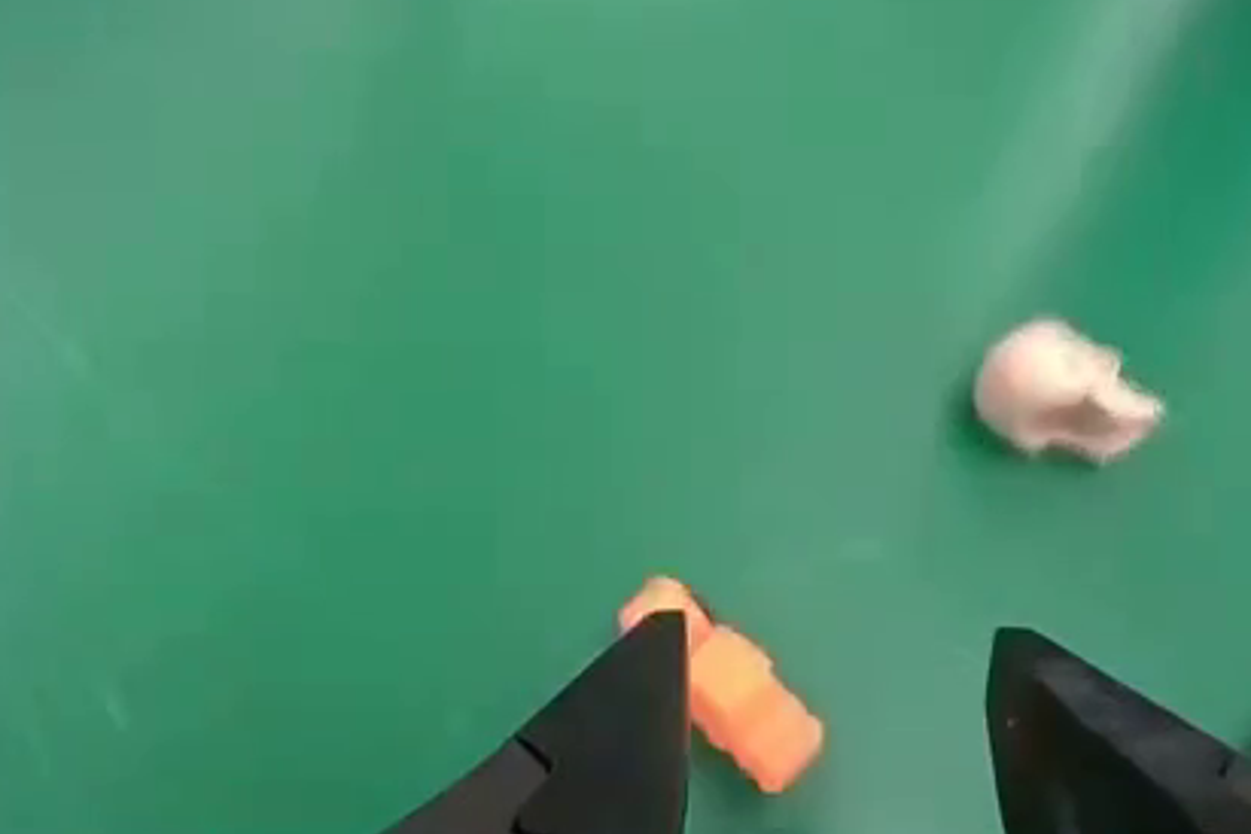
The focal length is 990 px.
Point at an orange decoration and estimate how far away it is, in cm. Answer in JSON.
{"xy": [738, 698], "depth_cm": 14.5}
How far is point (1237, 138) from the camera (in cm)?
23.7
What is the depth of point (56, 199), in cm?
16.9
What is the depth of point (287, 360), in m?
0.165
